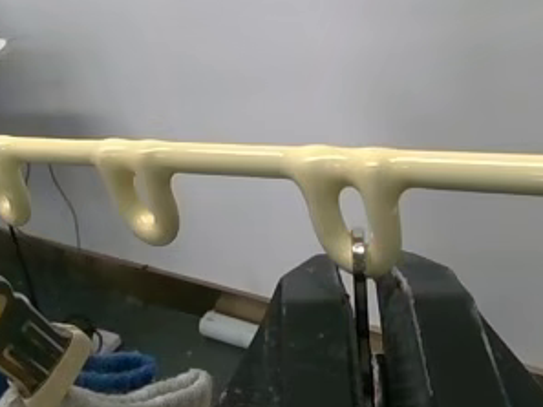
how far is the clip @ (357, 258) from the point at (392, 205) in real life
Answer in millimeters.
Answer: 9 millimeters
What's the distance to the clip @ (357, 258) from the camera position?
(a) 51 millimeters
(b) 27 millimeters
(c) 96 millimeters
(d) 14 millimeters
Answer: (c) 96 millimeters
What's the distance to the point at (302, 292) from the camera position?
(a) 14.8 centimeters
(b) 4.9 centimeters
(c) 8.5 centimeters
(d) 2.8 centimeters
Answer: (c) 8.5 centimeters
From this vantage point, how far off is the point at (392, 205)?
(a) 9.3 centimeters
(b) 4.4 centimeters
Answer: (a) 9.3 centimeters
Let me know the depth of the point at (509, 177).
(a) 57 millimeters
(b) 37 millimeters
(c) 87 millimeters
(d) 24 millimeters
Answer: (c) 87 millimeters
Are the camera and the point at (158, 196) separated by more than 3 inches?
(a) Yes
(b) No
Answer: (a) Yes
